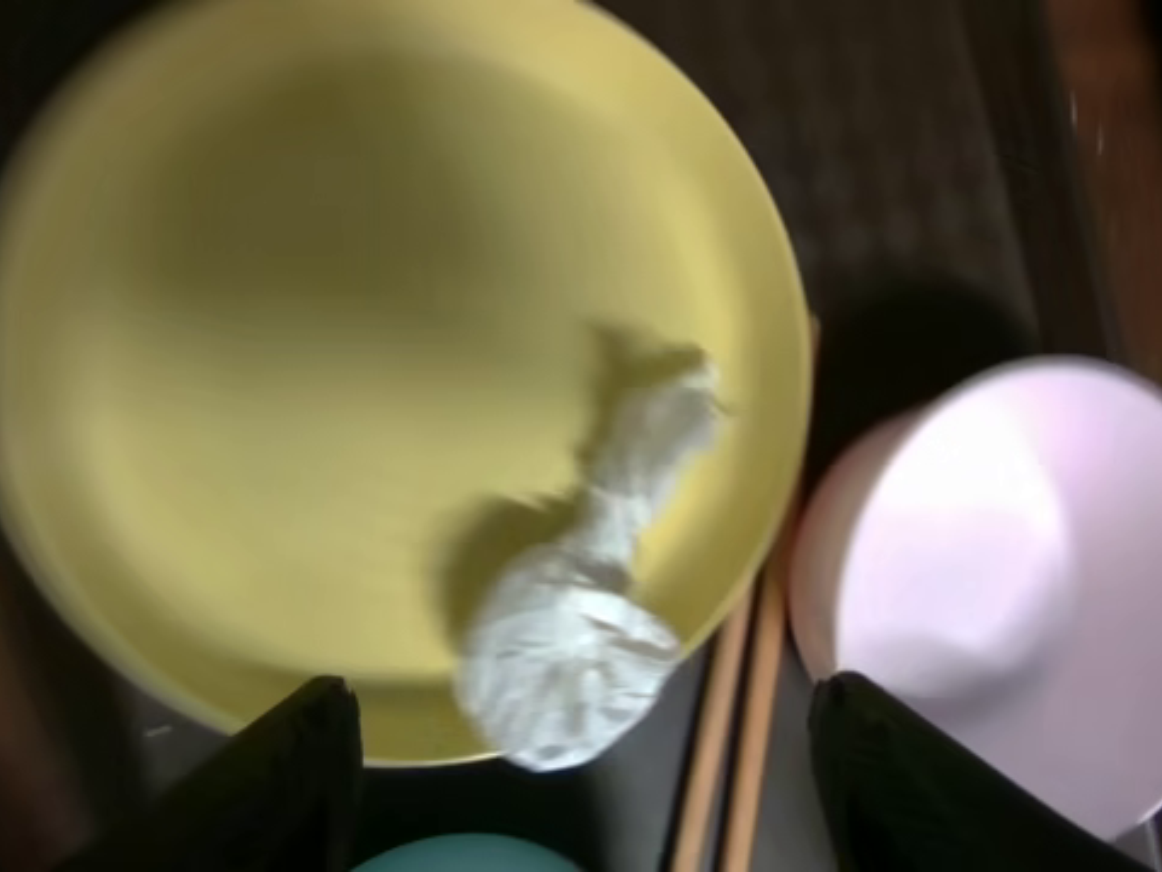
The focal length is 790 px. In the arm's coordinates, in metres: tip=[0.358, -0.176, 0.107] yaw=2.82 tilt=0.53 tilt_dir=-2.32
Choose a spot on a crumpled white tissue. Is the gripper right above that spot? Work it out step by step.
Crumpled white tissue: pixel (574, 616)
Going straight down, the gripper lands at: (479, 587)
Offset right in the image ≈ 0.020 m
Offset up in the image ≈ -0.005 m
Image right, in the arm's axes = (cos(yaw), sin(yaw)) = (cos(2.82), sin(2.82)) = (-0.949, 0.316)
Image up, in the arm's axes = (-sin(yaw), cos(yaw)) = (-0.316, -0.949)
Move = offset right × image right + offset up × image up = 0.020 × (-0.949, 0.316) + (-0.005) × (-0.316, -0.949) = (-0.017, 0.011) m
Target = tip + move = (0.358, -0.176) + (-0.017, 0.011) = (0.341, -0.165) m
Distance to move = √((-0.017)² + 0.011²) = 0.02025 m
Lined up (within 0.02 m)? 0.02025 ≥ 0.02, so no
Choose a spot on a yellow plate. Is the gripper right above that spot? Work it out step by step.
Yellow plate: pixel (284, 316)
Going straight down, the gripper lands at: (479, 587)
Offset right in the image ≈ -0.047 m
Offset up in the image ≈ 0.065 m
Image right, in the arm's axes = (cos(yaw), sin(yaw)) = (cos(2.82), sin(2.82)) = (-0.949, 0.316)
Image up, in the arm's axes = (-sin(yaw), cos(yaw)) = (-0.316, -0.949)
Move = offset right × image right + offset up × image up = -0.047 × (-0.949, 0.316) + 0.065 × (-0.316, -0.949) = (0.024, -0.077) m
Target = tip + move = (0.358, -0.176) + (0.024, -0.077) = (0.382, -0.253) m
Distance to move = √(0.024² + (-0.077)²) = 0.081 m
Lined up (within 0.02 m)? 0.081 ≥ 0.02, so no
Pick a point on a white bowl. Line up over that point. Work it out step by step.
White bowl: pixel (1034, 582)
Going straight down, the gripper lands at: (479, 587)
Offset right in the image ≈ 0.169 m
Offset up in the image ≈ -0.006 m
Image right, in the arm's axes = (cos(yaw), sin(yaw)) = (cos(2.82), sin(2.82)) = (-0.949, 0.316)
Image up, in the arm's axes = (-sin(yaw), cos(yaw)) = (-0.316, -0.949)
Move = offset right × image right + offset up × image up = 0.169 × (-0.949, 0.316) + (-0.006) × (-0.316, -0.949) = (-0.158, 0.059) m
Target = tip + move = (0.358, -0.176) + (-0.158, 0.059) = (0.200, -0.117) m
Distance to move = √((-0.158)² + 0.059²) = 0.169 m
Lined up before the move (within 0.02 m)? 0.169 ≥ 0.02, so no
